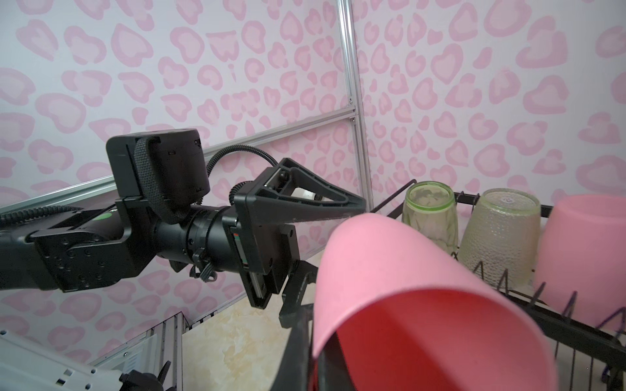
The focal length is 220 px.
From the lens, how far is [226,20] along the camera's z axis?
552 millimetres

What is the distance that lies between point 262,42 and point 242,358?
0.739 meters

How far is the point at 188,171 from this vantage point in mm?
195

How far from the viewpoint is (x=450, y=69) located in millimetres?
510

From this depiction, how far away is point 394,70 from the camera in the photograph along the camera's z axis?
62.5 centimetres

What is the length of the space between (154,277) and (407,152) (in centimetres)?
79.9

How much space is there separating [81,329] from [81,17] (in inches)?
25.67

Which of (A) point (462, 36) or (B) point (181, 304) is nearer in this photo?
(A) point (462, 36)

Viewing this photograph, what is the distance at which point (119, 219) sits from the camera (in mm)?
211

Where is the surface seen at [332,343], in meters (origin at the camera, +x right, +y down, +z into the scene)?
(0.007, 0.045, 0.072)

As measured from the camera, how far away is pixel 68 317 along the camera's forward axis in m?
0.513

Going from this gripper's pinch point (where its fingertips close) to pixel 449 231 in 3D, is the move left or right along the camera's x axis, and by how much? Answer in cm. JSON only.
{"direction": "right", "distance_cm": 19.3}

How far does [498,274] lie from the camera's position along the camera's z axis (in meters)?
0.260

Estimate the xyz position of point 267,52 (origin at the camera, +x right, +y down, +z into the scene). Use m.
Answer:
(-0.124, -0.379, 0.613)

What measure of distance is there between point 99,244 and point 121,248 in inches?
0.66

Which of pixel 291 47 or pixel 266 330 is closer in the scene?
pixel 266 330

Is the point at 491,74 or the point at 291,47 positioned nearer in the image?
the point at 491,74

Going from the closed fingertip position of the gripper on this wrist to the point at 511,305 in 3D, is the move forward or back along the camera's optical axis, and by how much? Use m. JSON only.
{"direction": "back", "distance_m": 0.026}

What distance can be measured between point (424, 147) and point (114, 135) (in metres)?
0.777

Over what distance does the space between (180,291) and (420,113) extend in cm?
82.4

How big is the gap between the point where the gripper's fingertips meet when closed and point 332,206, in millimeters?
73

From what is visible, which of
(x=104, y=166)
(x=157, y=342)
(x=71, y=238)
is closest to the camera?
(x=71, y=238)

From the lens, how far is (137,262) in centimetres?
19.9

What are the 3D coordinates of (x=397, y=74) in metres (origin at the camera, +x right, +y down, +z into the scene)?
(0.245, -0.326, 0.622)

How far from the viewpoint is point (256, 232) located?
0.530 ft

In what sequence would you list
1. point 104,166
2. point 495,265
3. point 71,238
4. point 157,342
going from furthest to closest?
1. point 157,342
2. point 104,166
3. point 495,265
4. point 71,238

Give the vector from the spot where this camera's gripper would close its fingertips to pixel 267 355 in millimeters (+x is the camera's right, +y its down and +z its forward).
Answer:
(-94, 270, 377)
